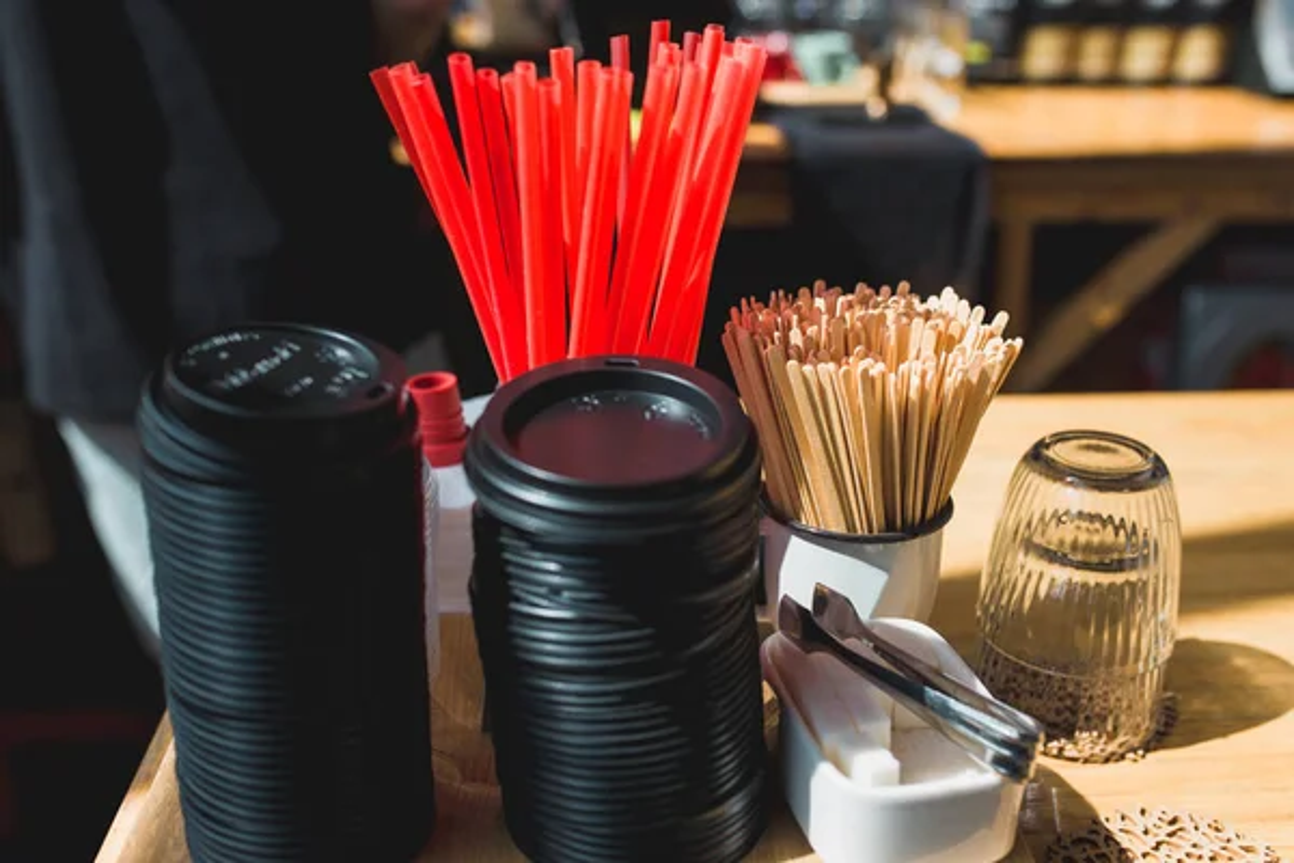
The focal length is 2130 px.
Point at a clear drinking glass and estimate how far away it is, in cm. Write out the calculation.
Location: (1085, 592)
Edge pixels: (1077, 756), (1090, 432)
Size in pixels = sqrt((1090 - 1077)**2 + (756 - 432)**2) = 324 px
Actual size ~ 11.6 cm
Depth = focal length * actual size / size in pixels = 2130 * 11.6 / 324 = 76.3 cm
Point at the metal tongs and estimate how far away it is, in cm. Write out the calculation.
Location: (917, 685)
Edge pixels: (781, 598), (1036, 760)
Size in pixels = sqrt((1036 - 781)**2 + (760 - 598)**2) = 302 px
Actual size ~ 9.6 cm
Depth = focal length * actual size / size in pixels = 2130 * 9.6 / 302 = 67.7 cm
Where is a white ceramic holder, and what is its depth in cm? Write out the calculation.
Location: (855, 566)
Edge pixels: (764, 562), (937, 570)
Size in pixels = sqrt((937 - 764)**2 + (570 - 562)**2) = 173 px
Actual size ~ 6.2 cm
Depth = focal length * actual size / size in pixels = 2130 * 6.2 / 173 = 76.3 cm
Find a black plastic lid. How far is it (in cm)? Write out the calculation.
Location: (611, 447)
Edge pixels: (469, 451), (753, 441)
Size in pixels = sqrt((753 - 469)**2 + (451 - 441)**2) = 284 px
Actual size ~ 8.7 cm
Depth = focal length * actual size / size in pixels = 2130 * 8.7 / 284 = 65.2 cm
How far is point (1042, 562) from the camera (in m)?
0.771
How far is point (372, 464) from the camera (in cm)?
62.7
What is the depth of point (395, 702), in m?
0.665
